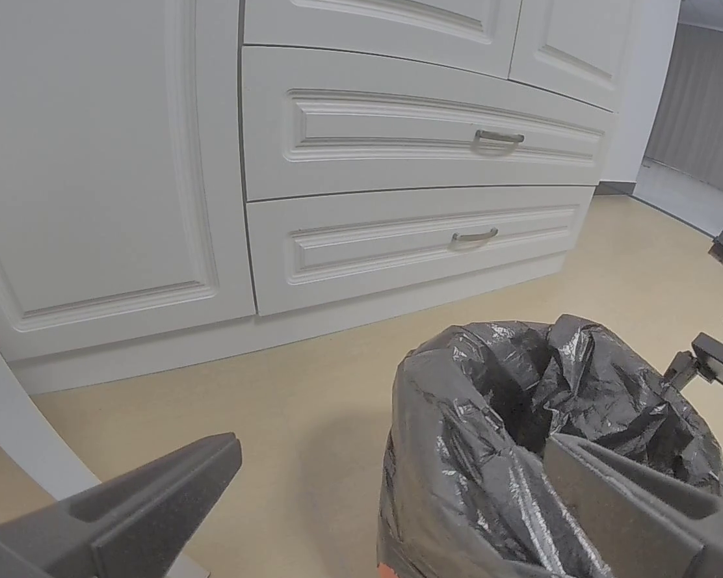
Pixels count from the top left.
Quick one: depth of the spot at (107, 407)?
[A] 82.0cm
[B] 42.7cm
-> B
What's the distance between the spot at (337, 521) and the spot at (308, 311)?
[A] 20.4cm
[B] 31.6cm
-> B
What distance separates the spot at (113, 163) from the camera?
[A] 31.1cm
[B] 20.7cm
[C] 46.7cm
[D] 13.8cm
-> A
